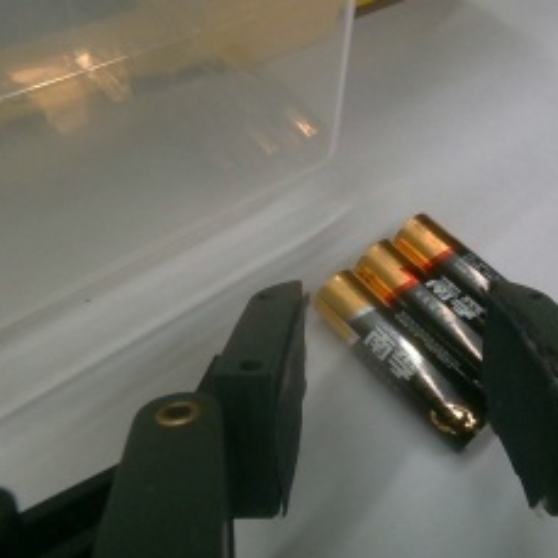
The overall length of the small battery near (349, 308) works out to 0.050 meters.
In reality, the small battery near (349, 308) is 0.011 meters wide.
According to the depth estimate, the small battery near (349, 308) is 0.130 meters from the camera.
